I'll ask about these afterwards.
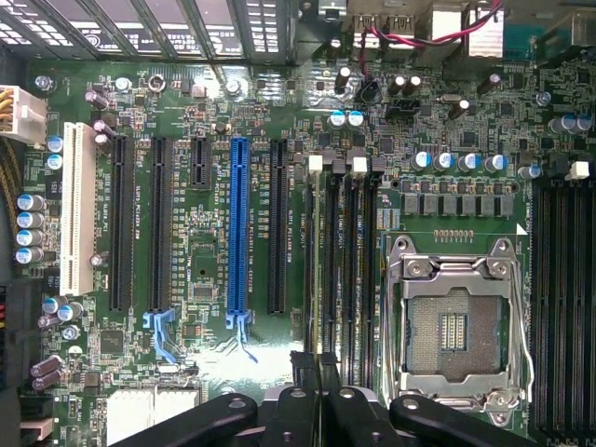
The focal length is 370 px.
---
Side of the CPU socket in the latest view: right.
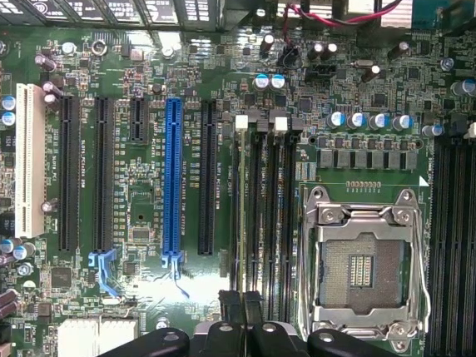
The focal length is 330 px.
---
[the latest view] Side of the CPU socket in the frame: right.
